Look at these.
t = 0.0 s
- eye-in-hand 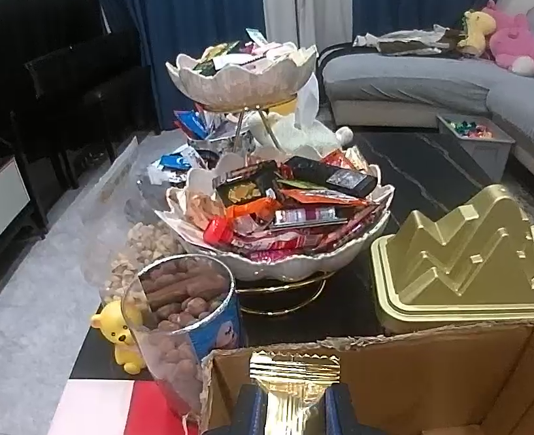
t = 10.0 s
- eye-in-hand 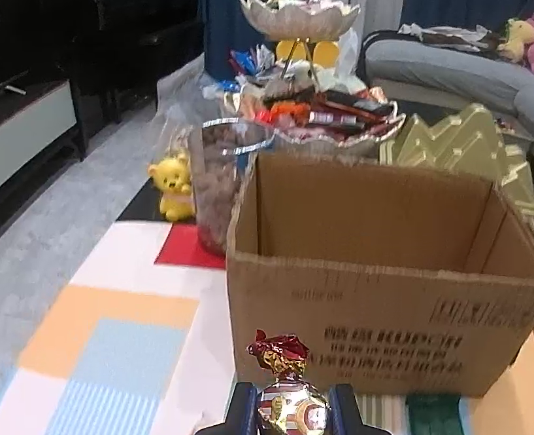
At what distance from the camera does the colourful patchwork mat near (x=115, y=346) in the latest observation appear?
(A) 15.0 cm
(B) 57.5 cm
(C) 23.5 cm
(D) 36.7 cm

(D) 36.7 cm

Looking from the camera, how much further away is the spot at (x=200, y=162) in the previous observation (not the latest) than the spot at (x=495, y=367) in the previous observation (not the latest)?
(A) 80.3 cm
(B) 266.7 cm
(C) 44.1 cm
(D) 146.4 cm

(C) 44.1 cm

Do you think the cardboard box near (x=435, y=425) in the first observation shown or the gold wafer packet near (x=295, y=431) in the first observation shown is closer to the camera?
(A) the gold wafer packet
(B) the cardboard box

(A) the gold wafer packet

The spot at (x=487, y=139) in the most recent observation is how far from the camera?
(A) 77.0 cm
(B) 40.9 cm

(B) 40.9 cm

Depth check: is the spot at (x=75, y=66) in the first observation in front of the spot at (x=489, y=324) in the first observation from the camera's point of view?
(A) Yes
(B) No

(B) No

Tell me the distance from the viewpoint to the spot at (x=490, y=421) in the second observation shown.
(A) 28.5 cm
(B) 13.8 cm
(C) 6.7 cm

(A) 28.5 cm

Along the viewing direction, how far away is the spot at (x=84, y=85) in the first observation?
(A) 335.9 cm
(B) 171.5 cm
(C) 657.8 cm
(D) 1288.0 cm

(B) 171.5 cm

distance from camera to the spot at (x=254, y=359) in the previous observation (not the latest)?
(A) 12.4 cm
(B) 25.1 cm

(A) 12.4 cm

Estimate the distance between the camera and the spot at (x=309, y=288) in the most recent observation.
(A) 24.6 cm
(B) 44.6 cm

(A) 24.6 cm

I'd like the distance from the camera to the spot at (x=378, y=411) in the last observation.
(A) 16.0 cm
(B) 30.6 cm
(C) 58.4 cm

(B) 30.6 cm

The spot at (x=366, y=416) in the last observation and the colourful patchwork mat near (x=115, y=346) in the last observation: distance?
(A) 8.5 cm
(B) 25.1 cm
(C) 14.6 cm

(B) 25.1 cm

